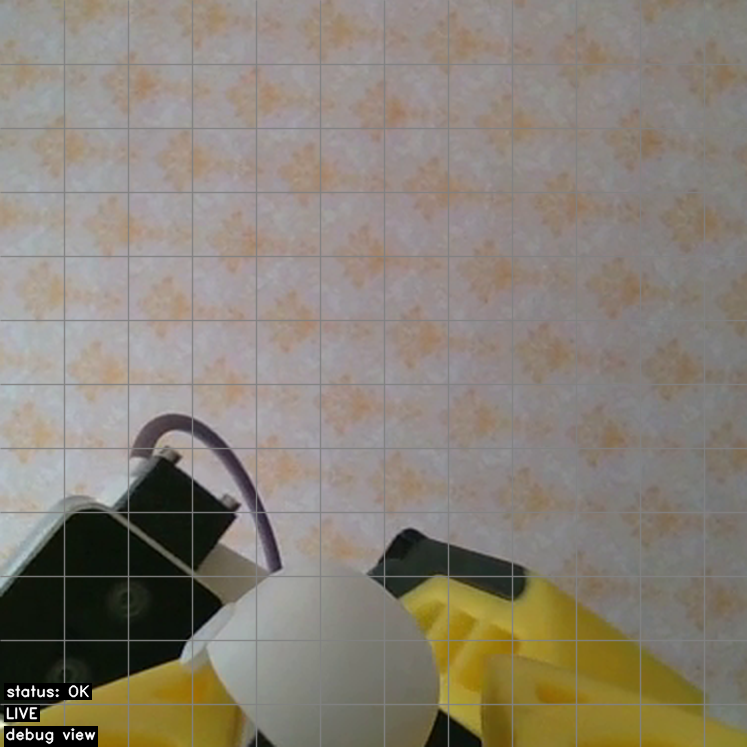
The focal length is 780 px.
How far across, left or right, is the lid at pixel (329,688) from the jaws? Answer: I'd say 5 millimetres to the left.
